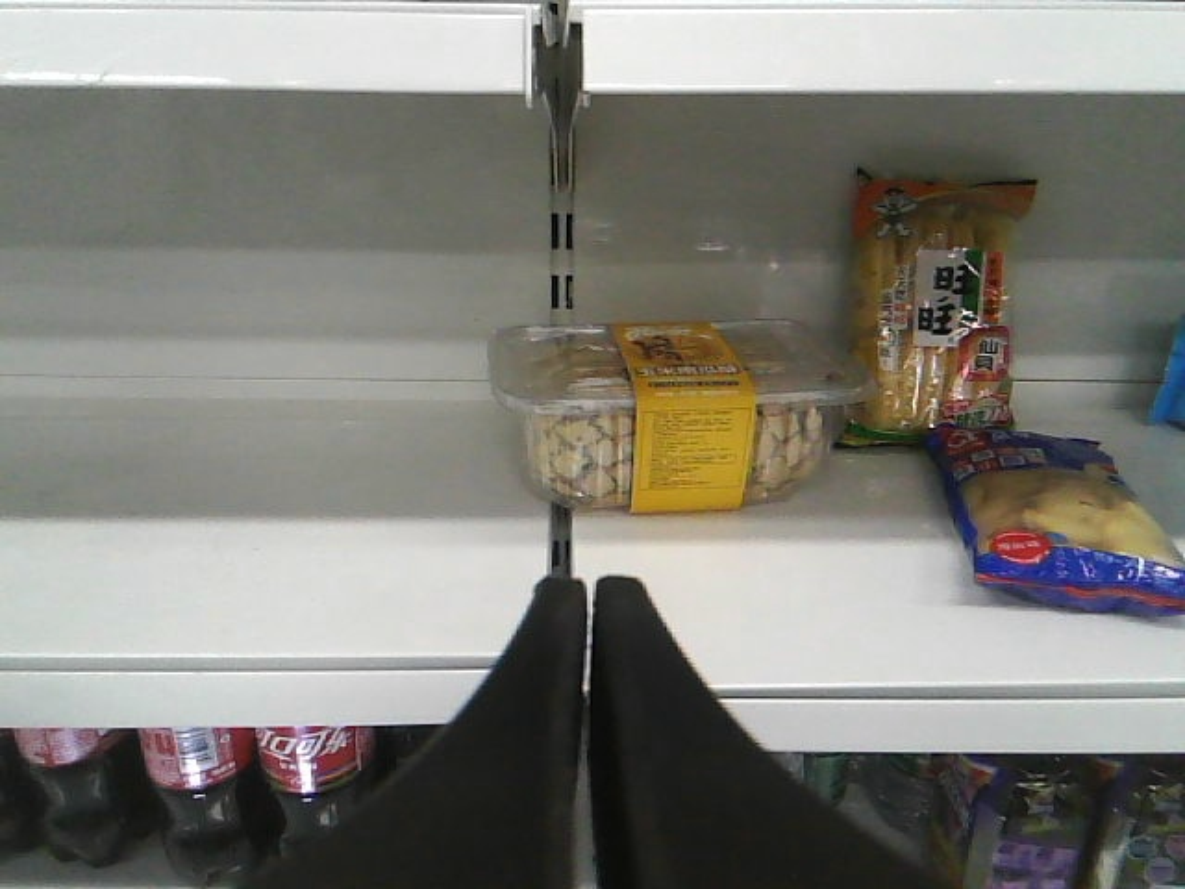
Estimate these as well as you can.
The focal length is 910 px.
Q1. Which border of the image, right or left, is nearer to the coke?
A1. left

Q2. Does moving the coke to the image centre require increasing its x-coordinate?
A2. yes

